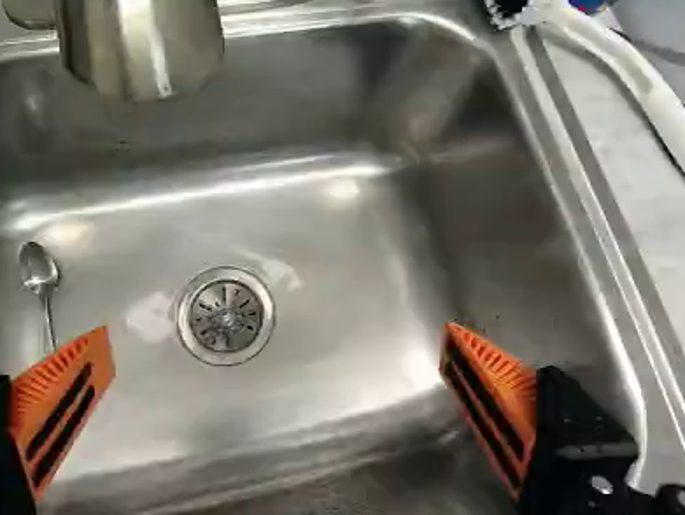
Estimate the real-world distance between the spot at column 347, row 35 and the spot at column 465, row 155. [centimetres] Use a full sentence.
In the real scene, the spot at column 347, row 35 and the spot at column 465, row 155 are separated by 16.9 centimetres, point to point.
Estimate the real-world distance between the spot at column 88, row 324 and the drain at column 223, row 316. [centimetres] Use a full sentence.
In the real scene, the spot at column 88, row 324 and the drain at column 223, row 316 are separated by 15.0 centimetres, point to point.
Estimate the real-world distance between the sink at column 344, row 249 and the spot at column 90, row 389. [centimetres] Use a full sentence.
In the real scene, the sink at column 344, row 249 and the spot at column 90, row 389 are separated by 39.1 centimetres, point to point.
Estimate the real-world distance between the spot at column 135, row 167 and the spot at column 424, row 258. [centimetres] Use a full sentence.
In the real scene, the spot at column 135, row 167 and the spot at column 424, row 258 are separated by 35.4 centimetres, point to point.
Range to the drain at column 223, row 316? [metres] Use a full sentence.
Measured from the camera, the drain at column 223, row 316 is 0.476 metres away.
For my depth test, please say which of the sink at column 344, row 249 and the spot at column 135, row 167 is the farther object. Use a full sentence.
Checking the sink at column 344, row 249 against the spot at column 135, row 167, the farther from the camera turns out to be the sink at column 344, row 249.
